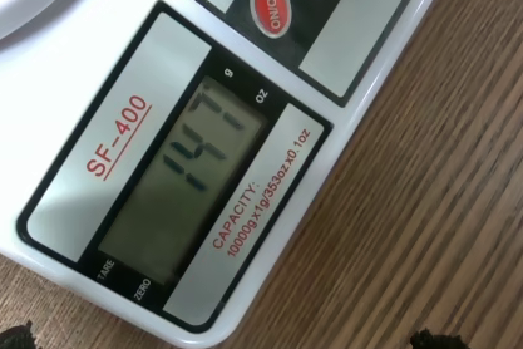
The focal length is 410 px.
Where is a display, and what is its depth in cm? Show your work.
Location: (202, 152)
Edges: (133, 267), (238, 97)
Size in pixels = sqrt((238 - 133)**2 + (267 - 97)**2) = 200 px
Physical size ~ 5.1 cm
Distance from the camera = focal length * physical size / size in pixels = 410 * 5.1 / 200 = 10.5 cm
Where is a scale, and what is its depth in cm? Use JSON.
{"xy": [124, 146], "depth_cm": 10.1}
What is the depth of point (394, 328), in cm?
13.1
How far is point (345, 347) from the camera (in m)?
0.13
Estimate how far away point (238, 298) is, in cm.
11.0
